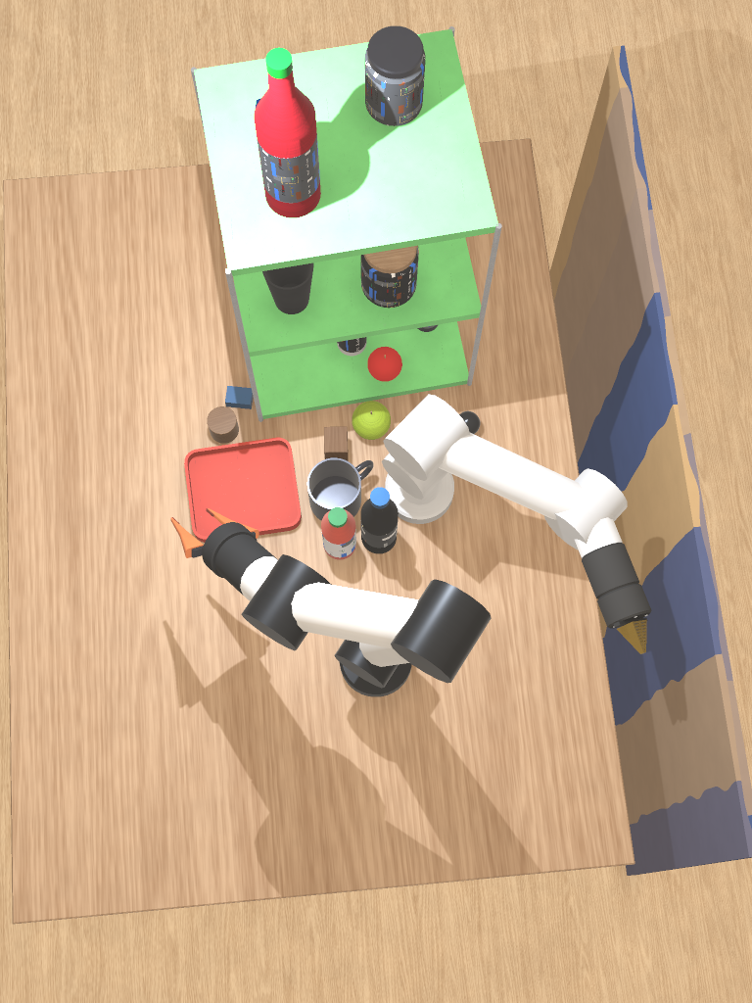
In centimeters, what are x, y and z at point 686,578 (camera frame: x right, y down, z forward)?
(48.4, 12.0, 209.3)

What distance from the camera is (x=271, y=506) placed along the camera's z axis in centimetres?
229.0

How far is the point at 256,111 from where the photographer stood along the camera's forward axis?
1.65 meters

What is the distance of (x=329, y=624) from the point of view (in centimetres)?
177.6

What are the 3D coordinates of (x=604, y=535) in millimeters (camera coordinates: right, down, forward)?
(353, 52, 2077)

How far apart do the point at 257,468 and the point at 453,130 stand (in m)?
0.71

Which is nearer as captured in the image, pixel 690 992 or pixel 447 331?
pixel 447 331

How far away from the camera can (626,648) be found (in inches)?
102.14

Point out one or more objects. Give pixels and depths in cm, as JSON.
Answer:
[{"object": "bottle", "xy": [379, 522], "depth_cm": 211.7}]

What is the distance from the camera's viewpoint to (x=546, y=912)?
2762 mm

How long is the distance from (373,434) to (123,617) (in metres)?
0.52

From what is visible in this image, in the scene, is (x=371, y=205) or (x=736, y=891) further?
(x=736, y=891)

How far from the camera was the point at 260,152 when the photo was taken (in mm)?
1701

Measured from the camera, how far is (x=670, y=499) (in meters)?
2.15

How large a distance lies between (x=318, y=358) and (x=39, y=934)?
133.5 cm

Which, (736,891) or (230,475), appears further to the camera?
(736,891)

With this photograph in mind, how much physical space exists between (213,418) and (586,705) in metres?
0.79

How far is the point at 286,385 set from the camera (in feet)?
7.68
